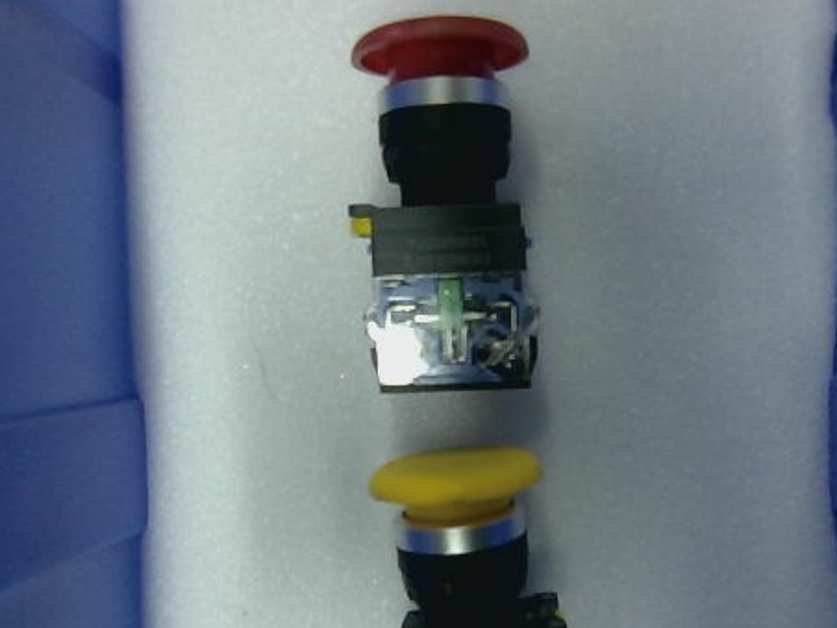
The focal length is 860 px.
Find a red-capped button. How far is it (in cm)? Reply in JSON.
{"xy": [428, 45], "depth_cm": 17.5}
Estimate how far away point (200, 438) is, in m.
0.211
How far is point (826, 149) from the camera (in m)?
0.206
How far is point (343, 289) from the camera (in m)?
0.210
